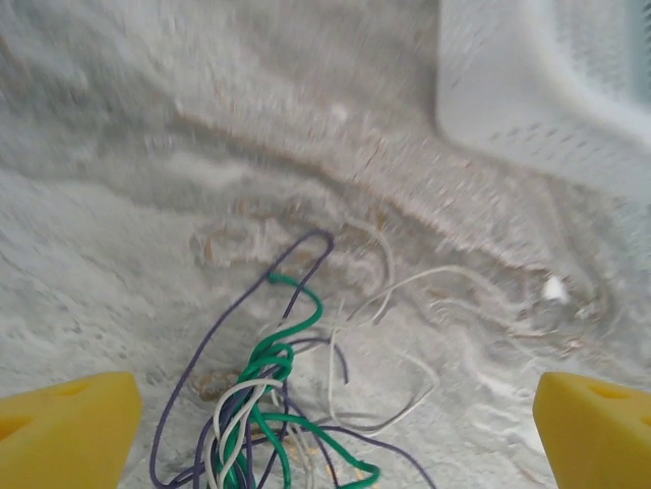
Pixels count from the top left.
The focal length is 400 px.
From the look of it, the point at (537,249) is 260 millimetres from the camera.
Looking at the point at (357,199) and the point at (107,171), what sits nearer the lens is the point at (107,171).
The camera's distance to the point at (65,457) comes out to 70 millimetres.
